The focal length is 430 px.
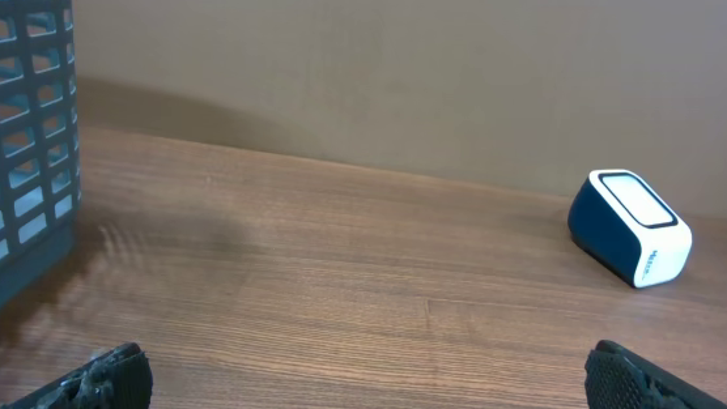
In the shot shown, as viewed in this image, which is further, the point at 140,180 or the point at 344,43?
the point at 344,43

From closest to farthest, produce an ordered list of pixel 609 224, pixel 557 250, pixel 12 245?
pixel 12 245, pixel 609 224, pixel 557 250

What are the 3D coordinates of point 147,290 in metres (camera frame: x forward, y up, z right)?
(0.343, -0.070, -0.175)

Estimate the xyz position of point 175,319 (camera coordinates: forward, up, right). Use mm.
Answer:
(320, -87, -142)

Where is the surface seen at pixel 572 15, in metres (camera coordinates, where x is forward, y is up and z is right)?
(0.530, 0.237, 0.261)

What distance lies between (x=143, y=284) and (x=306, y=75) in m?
0.348

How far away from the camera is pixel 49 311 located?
0.310 metres

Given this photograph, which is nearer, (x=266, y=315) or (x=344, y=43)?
(x=266, y=315)

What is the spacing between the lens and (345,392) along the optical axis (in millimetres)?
284

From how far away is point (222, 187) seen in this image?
51.5cm

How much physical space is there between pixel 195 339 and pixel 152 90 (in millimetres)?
425

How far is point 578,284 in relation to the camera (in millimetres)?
440

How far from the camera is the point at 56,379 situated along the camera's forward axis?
0.862ft

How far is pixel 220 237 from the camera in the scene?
0.424 m

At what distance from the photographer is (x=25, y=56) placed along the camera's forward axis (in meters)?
0.265

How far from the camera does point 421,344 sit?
13.14 inches

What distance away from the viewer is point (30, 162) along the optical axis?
322 mm

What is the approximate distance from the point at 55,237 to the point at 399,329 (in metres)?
0.292

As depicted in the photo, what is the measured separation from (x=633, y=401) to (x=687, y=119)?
26.44 inches

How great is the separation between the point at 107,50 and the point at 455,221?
51.1 cm

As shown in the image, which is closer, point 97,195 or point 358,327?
point 358,327

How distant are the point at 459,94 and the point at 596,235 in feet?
0.831

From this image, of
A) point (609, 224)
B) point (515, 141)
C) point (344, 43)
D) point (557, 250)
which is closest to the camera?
point (609, 224)
